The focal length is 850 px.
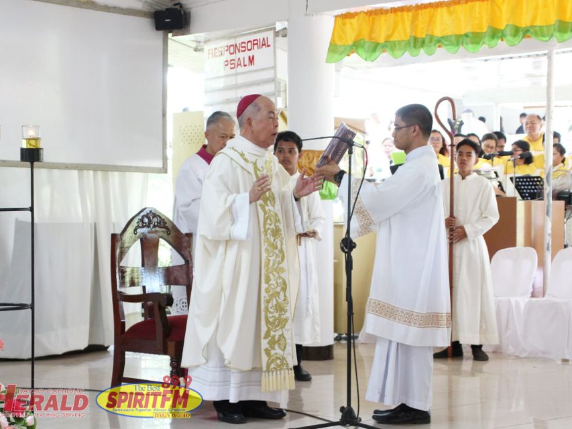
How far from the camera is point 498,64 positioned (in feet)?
37.7

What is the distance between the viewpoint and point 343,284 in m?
8.04

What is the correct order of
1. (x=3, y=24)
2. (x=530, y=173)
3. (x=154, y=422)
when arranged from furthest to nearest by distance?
(x=530, y=173) > (x=3, y=24) > (x=154, y=422)

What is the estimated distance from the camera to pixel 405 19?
7.20m

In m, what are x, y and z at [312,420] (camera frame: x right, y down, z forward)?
(0.15, 1.18, 4.89)

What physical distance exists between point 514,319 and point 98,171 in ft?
12.9

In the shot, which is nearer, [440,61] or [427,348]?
[427,348]

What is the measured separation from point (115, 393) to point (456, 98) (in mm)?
10976

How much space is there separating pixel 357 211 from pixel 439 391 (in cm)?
168

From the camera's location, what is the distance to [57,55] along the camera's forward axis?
7.17 metres

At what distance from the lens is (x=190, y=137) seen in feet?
28.8

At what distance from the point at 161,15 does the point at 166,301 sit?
3.66m

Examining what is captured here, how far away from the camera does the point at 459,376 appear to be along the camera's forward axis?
254 inches

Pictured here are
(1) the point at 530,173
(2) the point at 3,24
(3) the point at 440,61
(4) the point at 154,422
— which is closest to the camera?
(4) the point at 154,422

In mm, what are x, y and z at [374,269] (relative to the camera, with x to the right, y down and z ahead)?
(519, 324, 4992)

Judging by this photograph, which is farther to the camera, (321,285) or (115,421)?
(321,285)

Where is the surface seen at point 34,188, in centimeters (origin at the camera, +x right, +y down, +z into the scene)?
(-211, -22, 717)

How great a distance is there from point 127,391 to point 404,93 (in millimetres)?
10339

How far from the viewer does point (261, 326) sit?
4825 mm

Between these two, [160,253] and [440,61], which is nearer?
[440,61]

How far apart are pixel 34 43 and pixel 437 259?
158 inches

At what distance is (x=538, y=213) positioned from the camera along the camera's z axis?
8.57 metres

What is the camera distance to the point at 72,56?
7.26 m
